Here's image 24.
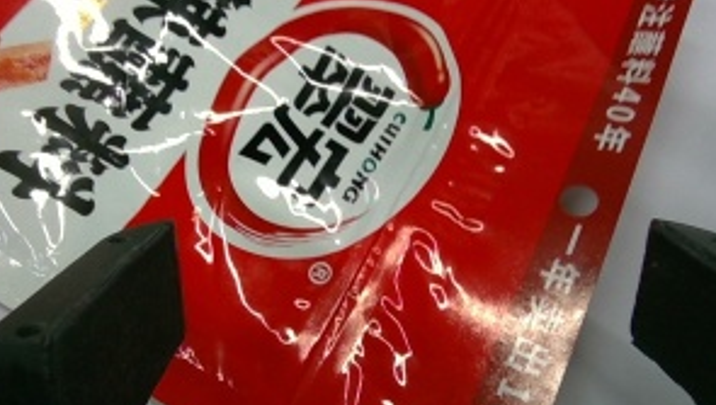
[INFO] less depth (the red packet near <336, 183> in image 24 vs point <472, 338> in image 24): Point <472, 338> in image 24.
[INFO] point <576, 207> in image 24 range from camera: 4.6 in.
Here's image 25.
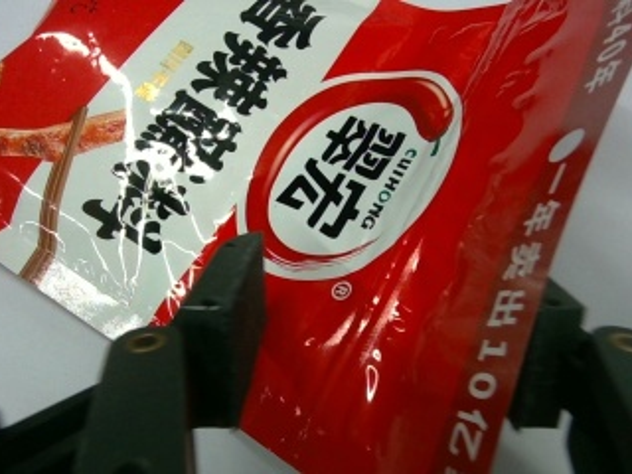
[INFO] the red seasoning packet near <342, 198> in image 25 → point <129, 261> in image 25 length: 2.6 in.
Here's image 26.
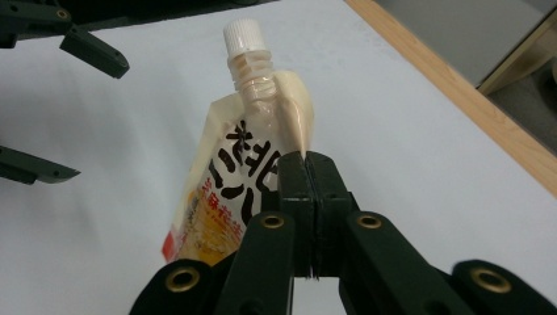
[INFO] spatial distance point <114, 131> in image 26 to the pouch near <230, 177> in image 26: 6.7 in.
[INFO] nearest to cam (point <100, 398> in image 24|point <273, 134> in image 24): Point <100, 398> in image 24.
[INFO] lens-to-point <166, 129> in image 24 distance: 5.5 in.
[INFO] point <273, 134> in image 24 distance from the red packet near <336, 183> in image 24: 0.9 in.
